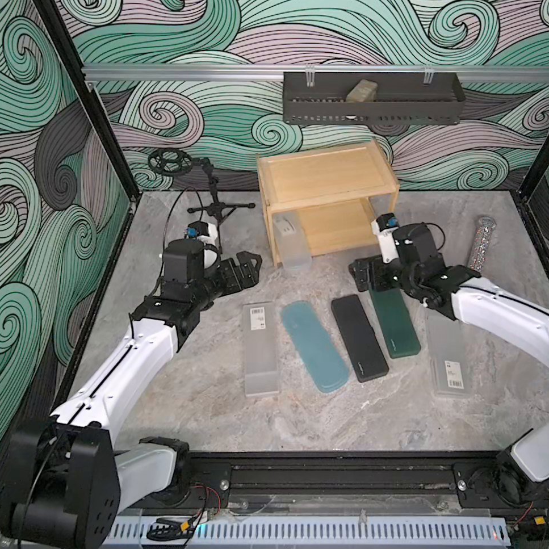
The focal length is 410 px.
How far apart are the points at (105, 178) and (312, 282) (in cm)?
63.5
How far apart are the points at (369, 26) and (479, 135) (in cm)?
43.8
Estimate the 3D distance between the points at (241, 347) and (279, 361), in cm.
9.8
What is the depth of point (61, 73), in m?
0.932
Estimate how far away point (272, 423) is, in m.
0.826
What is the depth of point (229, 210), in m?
1.145
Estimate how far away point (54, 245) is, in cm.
90.4
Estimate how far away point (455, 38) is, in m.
0.930
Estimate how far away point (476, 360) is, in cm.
91.4
